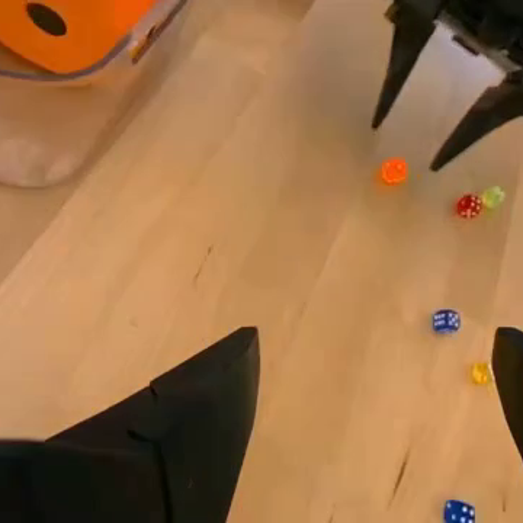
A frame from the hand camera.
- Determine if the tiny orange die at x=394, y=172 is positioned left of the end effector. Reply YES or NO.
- NO.
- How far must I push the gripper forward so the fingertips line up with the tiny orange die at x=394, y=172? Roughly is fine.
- The tiny orange die at x=394, y=172: 12 inches.
